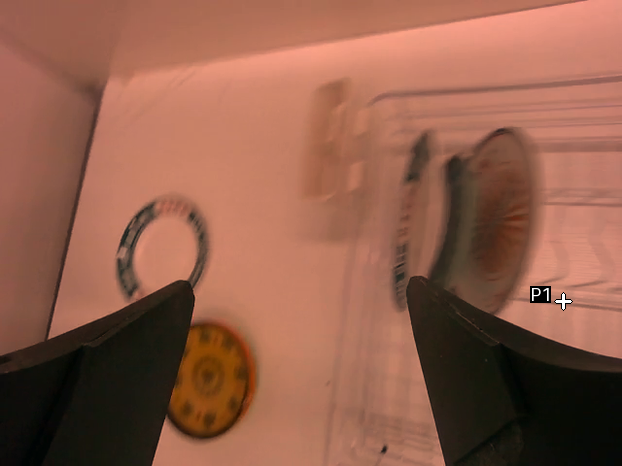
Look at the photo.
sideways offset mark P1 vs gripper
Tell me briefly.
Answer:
Around 10.5 in to the right.
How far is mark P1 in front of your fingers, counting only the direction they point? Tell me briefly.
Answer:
About 4.7 in.
